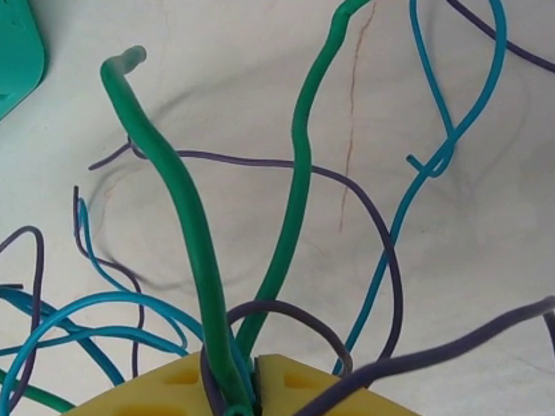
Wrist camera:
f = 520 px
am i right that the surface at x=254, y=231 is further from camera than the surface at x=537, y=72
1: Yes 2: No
1
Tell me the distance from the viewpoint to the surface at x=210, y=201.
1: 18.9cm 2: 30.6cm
1
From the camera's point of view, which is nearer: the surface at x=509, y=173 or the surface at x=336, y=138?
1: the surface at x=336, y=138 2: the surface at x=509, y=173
2
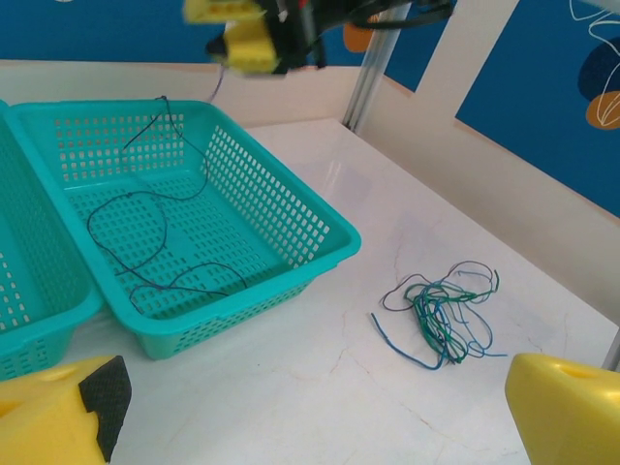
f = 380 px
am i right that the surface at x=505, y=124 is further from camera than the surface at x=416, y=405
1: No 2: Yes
2
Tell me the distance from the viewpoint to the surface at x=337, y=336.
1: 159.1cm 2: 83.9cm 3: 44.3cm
3
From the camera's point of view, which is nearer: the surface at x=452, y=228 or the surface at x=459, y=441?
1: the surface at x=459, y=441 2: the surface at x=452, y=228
1
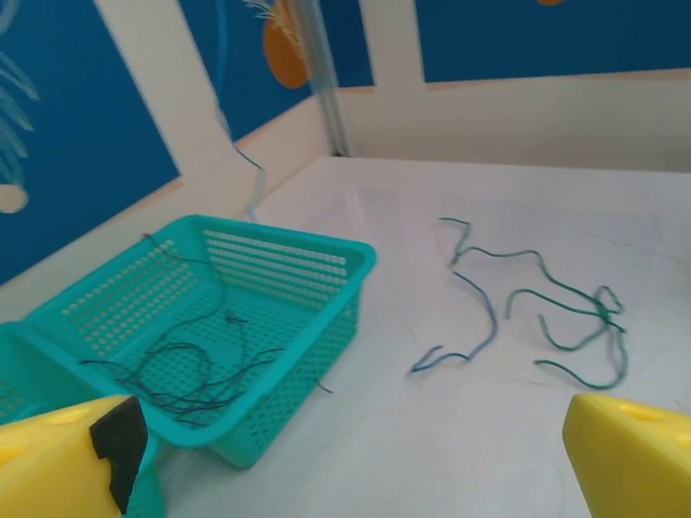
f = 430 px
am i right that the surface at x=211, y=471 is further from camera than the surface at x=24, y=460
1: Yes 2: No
1
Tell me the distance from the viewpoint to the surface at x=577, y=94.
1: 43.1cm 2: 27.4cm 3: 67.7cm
3
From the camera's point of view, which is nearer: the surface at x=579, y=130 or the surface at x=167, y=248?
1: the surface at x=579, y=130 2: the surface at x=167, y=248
2
